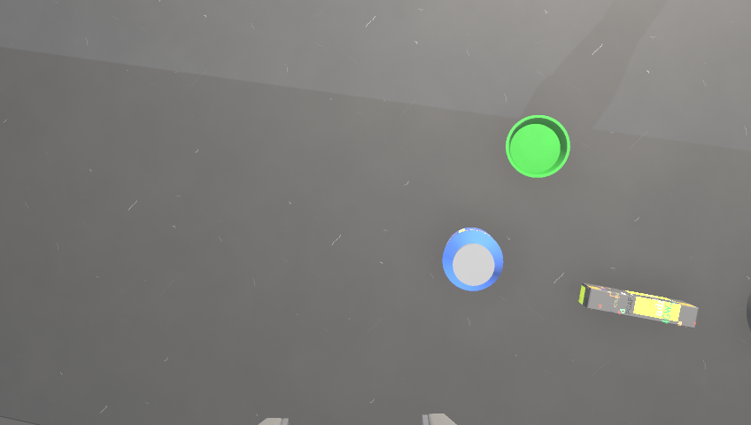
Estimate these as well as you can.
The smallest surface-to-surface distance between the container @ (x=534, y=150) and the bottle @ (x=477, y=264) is 59 mm.
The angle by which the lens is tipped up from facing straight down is 8°.
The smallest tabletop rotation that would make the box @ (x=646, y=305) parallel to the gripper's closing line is 12°.
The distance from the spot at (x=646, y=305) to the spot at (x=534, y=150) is 159 mm.
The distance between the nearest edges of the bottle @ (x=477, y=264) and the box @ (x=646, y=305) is 77 mm.
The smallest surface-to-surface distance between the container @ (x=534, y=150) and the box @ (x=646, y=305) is 99 mm.
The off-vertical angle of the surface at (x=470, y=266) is 90°.
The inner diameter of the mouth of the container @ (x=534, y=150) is 49 mm.
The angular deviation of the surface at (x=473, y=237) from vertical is 25°.
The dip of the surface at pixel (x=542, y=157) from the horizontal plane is 0°.
